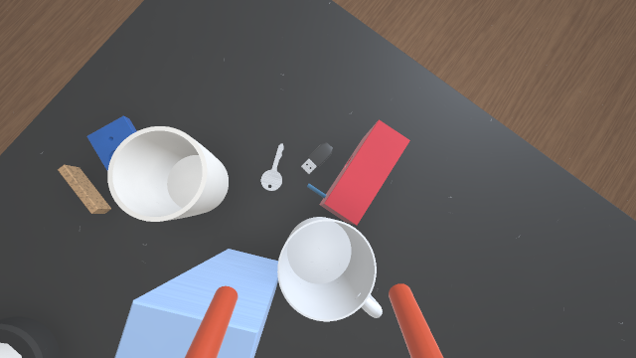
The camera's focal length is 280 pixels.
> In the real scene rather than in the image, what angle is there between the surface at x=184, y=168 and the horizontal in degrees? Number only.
0
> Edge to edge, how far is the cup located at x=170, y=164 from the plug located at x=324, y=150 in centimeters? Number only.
7.8
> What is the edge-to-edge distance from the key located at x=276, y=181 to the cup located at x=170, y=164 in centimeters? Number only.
3.4
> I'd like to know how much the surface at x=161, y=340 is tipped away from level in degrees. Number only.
0
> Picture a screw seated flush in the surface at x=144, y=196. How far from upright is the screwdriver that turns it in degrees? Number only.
87
